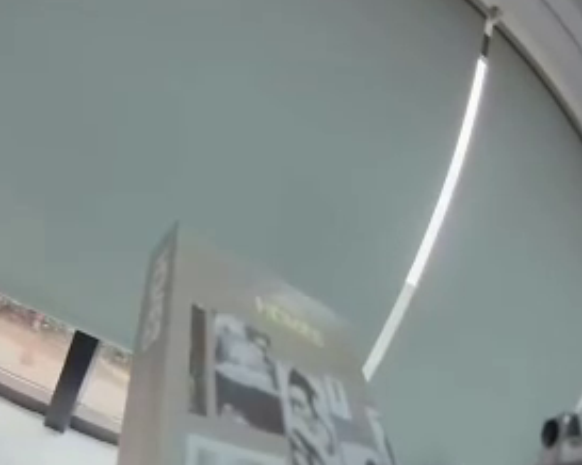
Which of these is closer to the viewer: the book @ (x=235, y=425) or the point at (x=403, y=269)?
The closer one is the book @ (x=235, y=425).
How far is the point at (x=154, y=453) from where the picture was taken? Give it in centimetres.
7.4 cm from the camera.
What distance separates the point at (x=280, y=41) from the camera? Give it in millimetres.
That's 972 mm.
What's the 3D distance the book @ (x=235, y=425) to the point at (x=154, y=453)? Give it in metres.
They're about 0.031 m apart.
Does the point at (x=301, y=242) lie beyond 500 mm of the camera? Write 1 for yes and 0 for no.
1
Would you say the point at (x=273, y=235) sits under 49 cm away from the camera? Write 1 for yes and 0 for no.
0
